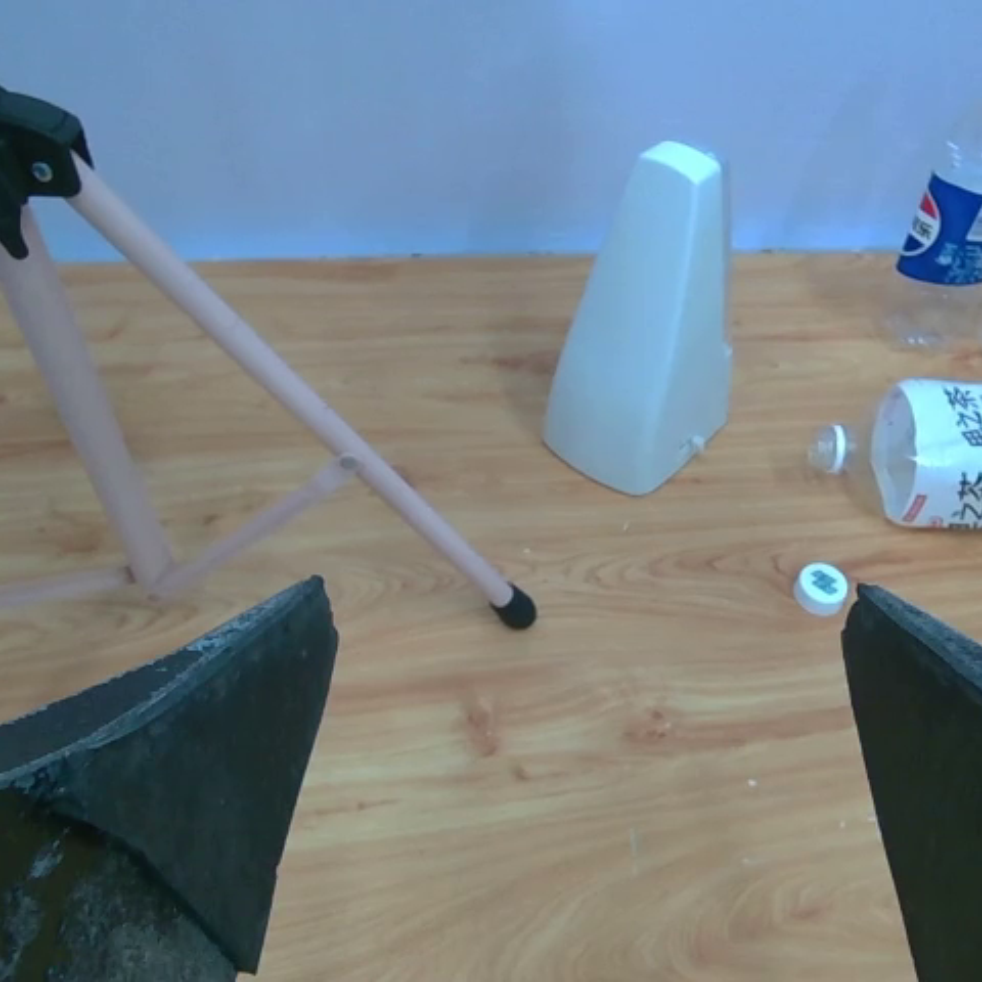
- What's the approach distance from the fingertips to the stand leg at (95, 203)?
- 18 cm
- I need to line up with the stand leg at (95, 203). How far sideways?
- left 16 cm
